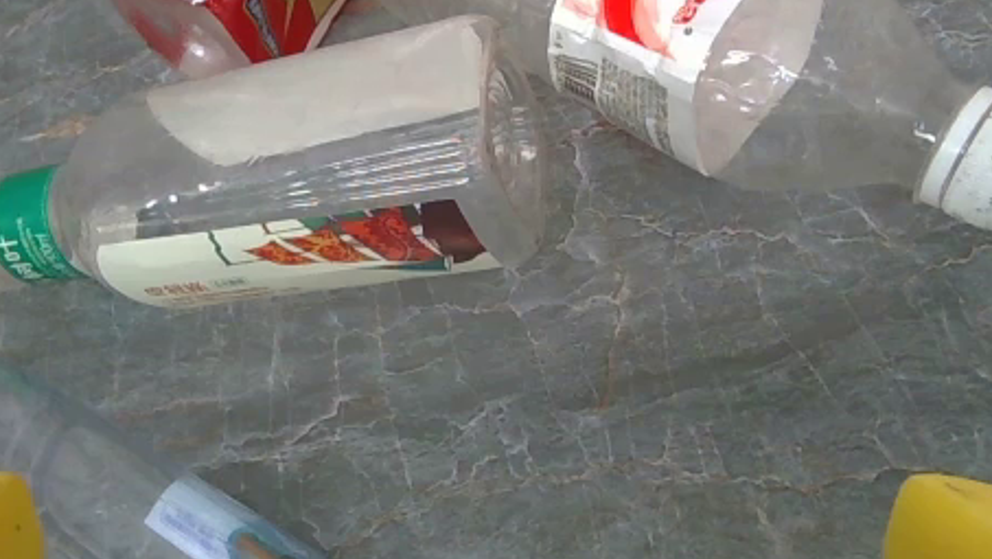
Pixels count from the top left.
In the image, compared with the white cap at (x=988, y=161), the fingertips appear lower.
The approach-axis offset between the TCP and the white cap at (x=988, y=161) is 106 millimetres.
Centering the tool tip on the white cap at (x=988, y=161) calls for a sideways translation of 118 millimetres to the right.
